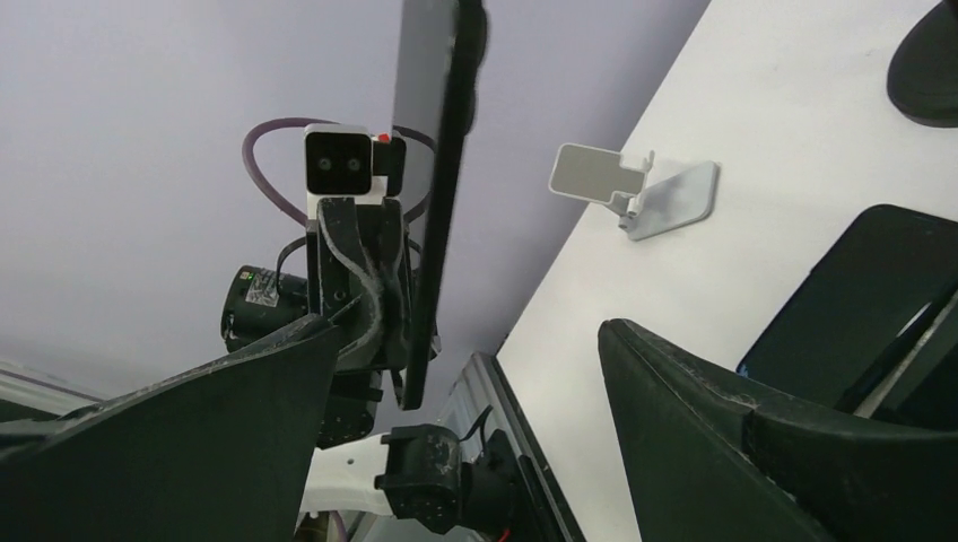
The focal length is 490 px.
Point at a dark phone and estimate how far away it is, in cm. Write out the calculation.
Position in the image: (882, 271)
Opposite edges: (814, 268), (893, 339)
Apparent span = √((893 - 814)² + (339 - 268)²) = 106 px
Physical span ≈ 6.7 cm
Distance from the camera = focal length · physical span / apparent span = 490 · 6.7 / 106 = 31.0 cm
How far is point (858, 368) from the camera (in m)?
0.281
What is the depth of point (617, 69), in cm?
69.4
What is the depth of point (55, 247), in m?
0.620
